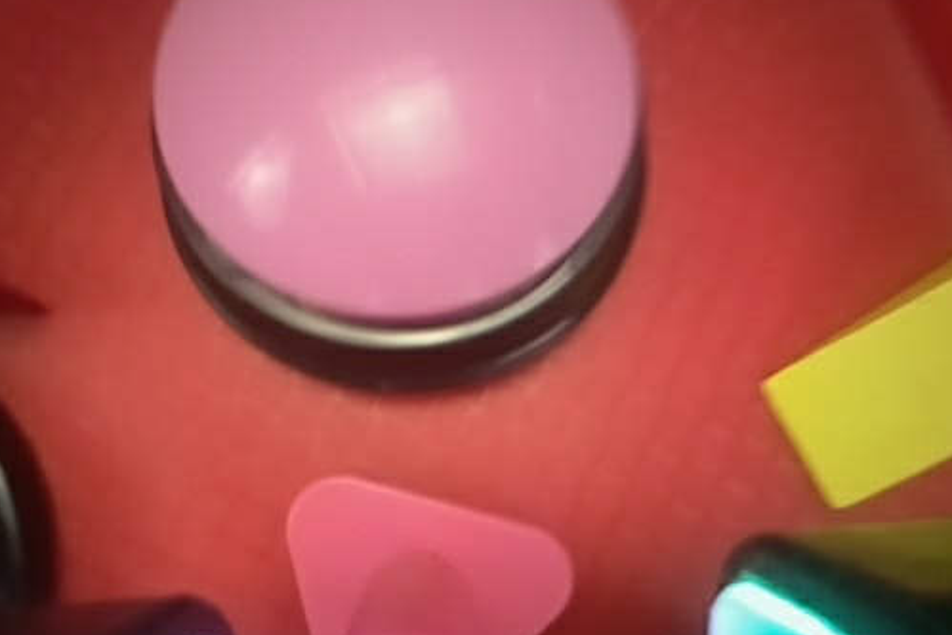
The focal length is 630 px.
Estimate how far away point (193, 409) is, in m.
0.115
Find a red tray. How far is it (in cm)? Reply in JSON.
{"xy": [851, 124], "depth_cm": 13.0}
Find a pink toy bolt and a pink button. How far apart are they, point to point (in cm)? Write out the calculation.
Pink toy bolt: at (424, 592), depth ≈ 8.3 cm
Pink button: at (397, 122), depth ≈ 8.7 cm
Offset across the image ≈ 6.4 cm
Depth offset = 8.7 - 8.3 = 0.4 cm
Total distance = √(offset across the image² + depth offset²) = √(6.4² + 0.4²) = 6.4 cm
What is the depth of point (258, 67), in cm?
8.6
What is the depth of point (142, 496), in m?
0.113
